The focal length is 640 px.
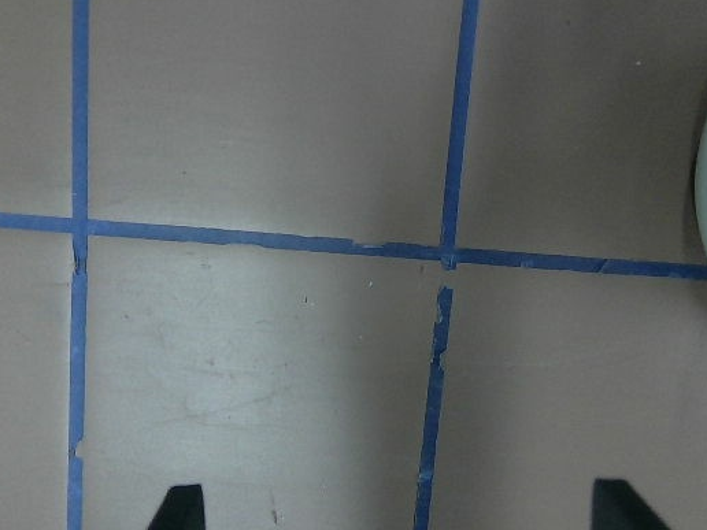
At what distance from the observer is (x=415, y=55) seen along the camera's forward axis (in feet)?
1.31

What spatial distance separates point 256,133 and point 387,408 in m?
0.20

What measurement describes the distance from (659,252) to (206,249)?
0.981 ft

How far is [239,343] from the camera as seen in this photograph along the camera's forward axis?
42.4 cm

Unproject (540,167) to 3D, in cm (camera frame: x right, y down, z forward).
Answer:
(12.1, -6.3, 41.3)

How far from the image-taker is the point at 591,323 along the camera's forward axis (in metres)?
0.43

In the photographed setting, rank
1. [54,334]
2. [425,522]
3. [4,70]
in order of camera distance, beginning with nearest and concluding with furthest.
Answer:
[4,70] → [54,334] → [425,522]

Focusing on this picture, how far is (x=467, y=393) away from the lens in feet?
1.42

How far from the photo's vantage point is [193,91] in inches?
15.74

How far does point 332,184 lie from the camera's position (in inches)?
16.17

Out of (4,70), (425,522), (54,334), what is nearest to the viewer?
(4,70)

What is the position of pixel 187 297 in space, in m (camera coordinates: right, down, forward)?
(-0.110, 0.022, 0.418)

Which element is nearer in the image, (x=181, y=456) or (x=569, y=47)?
(x=569, y=47)

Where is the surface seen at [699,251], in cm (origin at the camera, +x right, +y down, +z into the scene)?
(22.9, -0.9, 42.4)

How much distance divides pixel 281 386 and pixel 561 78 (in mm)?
271

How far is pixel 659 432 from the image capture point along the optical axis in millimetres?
442

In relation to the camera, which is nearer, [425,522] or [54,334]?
[54,334]

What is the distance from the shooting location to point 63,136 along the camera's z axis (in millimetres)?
401

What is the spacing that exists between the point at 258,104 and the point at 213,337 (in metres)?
0.15

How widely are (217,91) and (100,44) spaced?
77 millimetres

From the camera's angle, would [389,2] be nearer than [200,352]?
Yes

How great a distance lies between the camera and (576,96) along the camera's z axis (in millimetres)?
407

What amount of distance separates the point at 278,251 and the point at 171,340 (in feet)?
0.31
